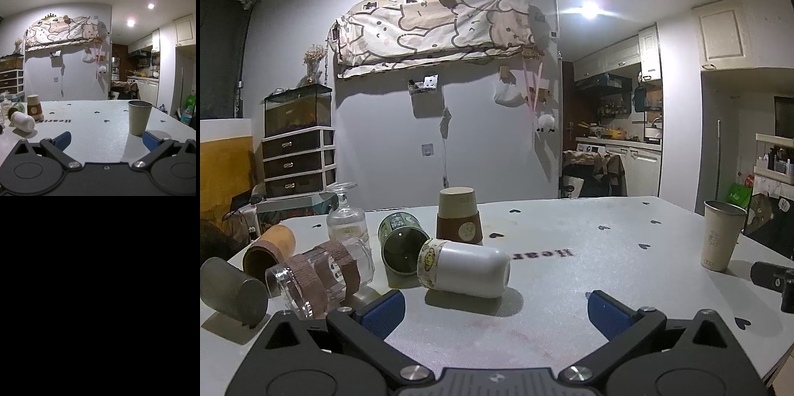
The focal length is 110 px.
- In the actual world, the white cup at column 23, row 121 is how far from point column 80, row 81? Measure in m. Leave out the unit.
= 1.09
- Which has the lower depth value, point column 141, row 54 or point column 34, row 108?
= point column 34, row 108
- Tell me the distance from the viewpoint to point column 80, row 81. Measure in m. Leave out the unit.
= 1.36
- Which of the white cup at column 23, row 121 and point column 42, row 127 is at the greater distance from the camera?
= point column 42, row 127
- Please report the distance between the lens and the upright metal cup at column 139, row 117. Measure in m. Leave out the unit.
= 0.32
- How far is point column 142, row 11 from where the picture was taken? Measure in m. Leave out the unit.
= 1.26
